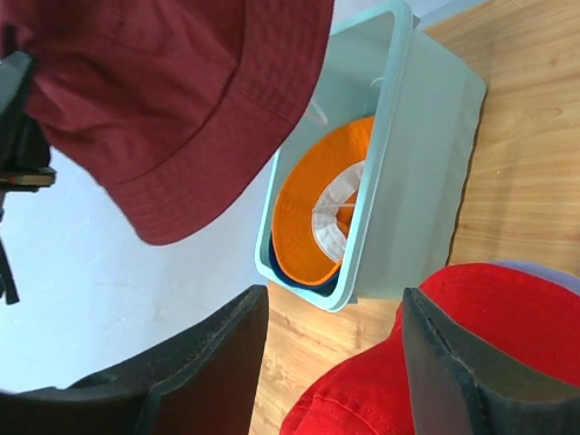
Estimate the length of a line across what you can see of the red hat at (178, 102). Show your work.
Physical span ≈ 18.4 cm
Edge pixels: (28, 102), (308, 102)
Span in the image = 308 − 28 = 280 px
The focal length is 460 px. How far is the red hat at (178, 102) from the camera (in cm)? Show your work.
Depth = focal length × physical span / span in the image = 460 × 18.4 / 280 = 30.2 cm
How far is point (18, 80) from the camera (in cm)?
28.2
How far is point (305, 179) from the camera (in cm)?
57.9
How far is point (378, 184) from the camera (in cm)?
40.5
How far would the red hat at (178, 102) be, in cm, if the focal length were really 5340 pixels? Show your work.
Depth = focal length × physical span / span in the image = 5340 × 18.4 / 280 = 350.9 cm
